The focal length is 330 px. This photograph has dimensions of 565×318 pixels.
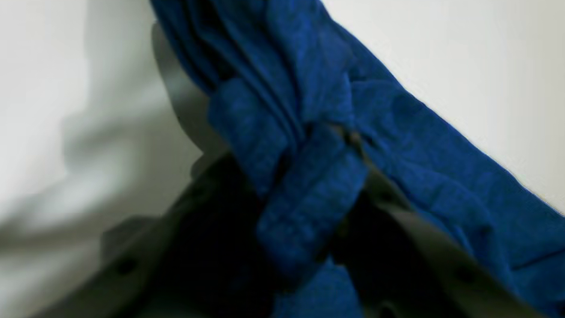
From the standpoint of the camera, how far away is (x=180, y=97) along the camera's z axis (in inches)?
5.60

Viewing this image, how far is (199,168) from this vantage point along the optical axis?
0.149 meters

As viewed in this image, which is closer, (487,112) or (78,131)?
(78,131)

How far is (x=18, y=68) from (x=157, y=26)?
0.049m

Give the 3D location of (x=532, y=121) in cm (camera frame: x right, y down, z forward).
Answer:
(24.1, -3.6, 29.8)

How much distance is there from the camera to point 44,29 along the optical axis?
0.389 feet

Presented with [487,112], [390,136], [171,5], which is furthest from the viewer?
[487,112]

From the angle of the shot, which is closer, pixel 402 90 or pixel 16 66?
pixel 16 66

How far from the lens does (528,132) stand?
0.967ft

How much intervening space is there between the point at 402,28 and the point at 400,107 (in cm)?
5.7

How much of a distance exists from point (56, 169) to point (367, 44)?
16.5cm

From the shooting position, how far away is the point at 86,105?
0.127 meters

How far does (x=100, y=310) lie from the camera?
5.5 centimetres

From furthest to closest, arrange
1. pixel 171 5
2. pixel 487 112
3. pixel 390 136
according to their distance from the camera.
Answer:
pixel 487 112
pixel 390 136
pixel 171 5

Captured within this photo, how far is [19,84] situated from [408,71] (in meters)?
0.198

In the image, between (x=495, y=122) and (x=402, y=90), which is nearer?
(x=402, y=90)

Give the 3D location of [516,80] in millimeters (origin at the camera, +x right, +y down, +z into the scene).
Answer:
(208, -69, 277)

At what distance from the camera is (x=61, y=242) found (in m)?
0.127

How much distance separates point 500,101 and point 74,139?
0.301 m

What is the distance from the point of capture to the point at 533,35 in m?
0.286

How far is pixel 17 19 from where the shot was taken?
0.377 ft

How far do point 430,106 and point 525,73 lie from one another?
140mm

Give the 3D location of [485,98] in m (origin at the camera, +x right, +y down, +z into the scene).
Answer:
(0.165, -0.049, 0.255)
